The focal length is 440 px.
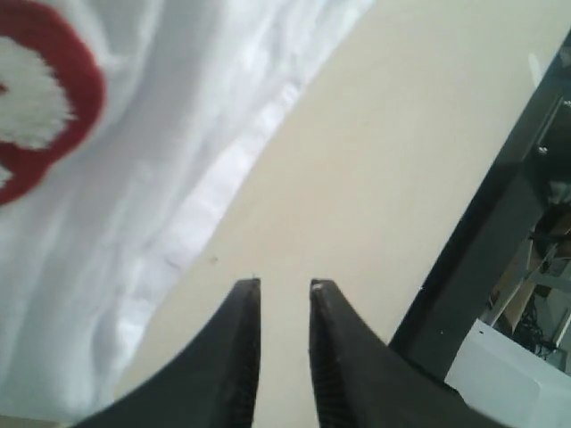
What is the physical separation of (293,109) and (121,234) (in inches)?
4.50

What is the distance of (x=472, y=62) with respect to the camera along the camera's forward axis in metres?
0.372

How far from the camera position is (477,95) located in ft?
1.266

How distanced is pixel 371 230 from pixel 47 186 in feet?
0.693

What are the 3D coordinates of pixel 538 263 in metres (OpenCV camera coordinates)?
(1.338, 0.364, 2.333)

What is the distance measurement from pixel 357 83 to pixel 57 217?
0.189m

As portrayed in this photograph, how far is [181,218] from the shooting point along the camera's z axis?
20.7cm

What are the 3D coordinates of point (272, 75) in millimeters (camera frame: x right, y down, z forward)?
(-6, -60, 220)

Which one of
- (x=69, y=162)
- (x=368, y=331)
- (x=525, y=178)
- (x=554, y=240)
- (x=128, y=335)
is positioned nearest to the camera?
(x=368, y=331)

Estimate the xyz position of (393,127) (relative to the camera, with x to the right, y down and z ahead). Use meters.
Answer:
(0.077, -0.047, 0.310)

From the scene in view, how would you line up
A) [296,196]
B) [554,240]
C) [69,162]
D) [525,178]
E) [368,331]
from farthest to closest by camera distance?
[554,240] → [525,178] → [296,196] → [69,162] → [368,331]

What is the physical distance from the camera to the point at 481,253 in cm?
46.5

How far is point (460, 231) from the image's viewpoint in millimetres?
446

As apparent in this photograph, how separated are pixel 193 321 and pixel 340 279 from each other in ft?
0.366

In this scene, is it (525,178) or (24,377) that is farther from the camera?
(525,178)

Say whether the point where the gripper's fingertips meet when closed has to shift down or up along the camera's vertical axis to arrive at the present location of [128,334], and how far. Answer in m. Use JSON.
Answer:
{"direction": "down", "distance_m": 0.031}

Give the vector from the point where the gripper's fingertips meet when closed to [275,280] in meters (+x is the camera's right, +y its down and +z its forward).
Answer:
(-0.007, 0.018, 0.135)

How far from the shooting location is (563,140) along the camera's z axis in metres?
0.422

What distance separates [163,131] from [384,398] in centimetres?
14.5

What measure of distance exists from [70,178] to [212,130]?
66 millimetres

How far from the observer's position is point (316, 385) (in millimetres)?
106

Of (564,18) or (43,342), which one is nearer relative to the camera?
(43,342)

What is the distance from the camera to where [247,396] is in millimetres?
89

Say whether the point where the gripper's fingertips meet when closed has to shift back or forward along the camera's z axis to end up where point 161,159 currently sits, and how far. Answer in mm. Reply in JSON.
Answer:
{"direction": "forward", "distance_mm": 67}

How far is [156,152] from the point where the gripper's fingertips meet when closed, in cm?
9.8

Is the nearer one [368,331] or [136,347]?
[368,331]

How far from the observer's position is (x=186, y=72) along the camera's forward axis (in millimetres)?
180
